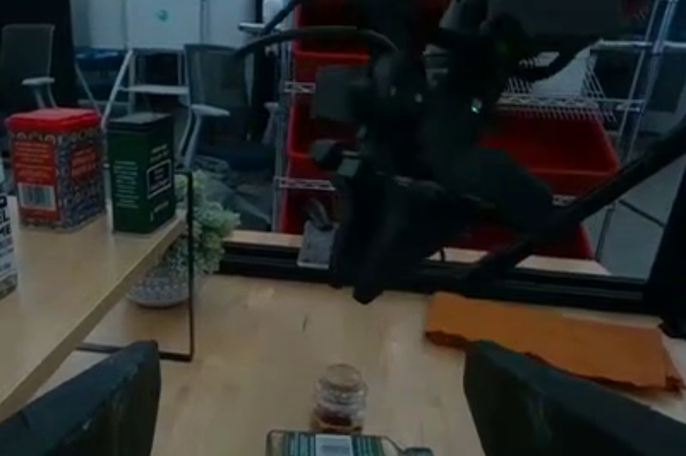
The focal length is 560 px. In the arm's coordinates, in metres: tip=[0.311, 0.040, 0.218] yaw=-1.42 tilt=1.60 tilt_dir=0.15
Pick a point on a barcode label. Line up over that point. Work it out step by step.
Barcode label: pixel (331, 444)
Going straight down, the gripper lands: below the image
Offset right in the image ≈ 0.040 m
Offset up in the image ≈ 0.204 m
Image right, in the arm's axes = (cos(yaw), sin(yaw)) = (cos(-1.42), sin(-1.42)) = (0.150, -0.989)
Image up, in the arm's axes = (-sin(yaw), cos(yaw)) = (0.989, 0.150)
Move = offset right × image right + offset up × image up = 0.040 × (0.150, -0.989) + 0.204 × (0.989, 0.150) = (0.208, -0.009) m
Target = tip + move = (0.311, 0.040) + (0.208, -0.009) = (0.519, 0.031) m
Length of the move = √(0.208² + (-0.009)²) = 0.208 m
Lined up already (within 0.02 m)? 0.208 ≥ 0.02, so no
